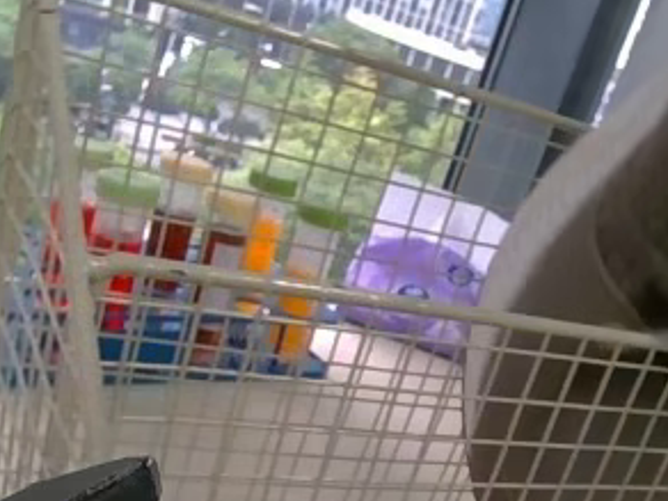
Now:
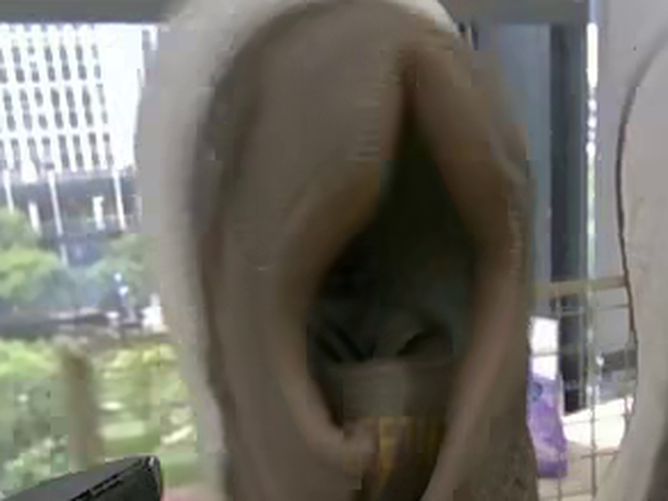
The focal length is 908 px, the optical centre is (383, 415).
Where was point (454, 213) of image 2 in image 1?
moved
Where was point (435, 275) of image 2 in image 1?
moved
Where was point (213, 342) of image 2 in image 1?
moved
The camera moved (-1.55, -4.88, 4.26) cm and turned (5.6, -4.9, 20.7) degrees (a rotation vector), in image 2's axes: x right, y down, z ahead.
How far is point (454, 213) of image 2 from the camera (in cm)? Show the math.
In image 1: it moved, so can't triangulate
Depth by eye ≈ 16.1 cm
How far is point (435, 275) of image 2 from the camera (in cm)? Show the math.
In image 1: it moved, so can't triangulate
Depth by eye ≈ 16.5 cm
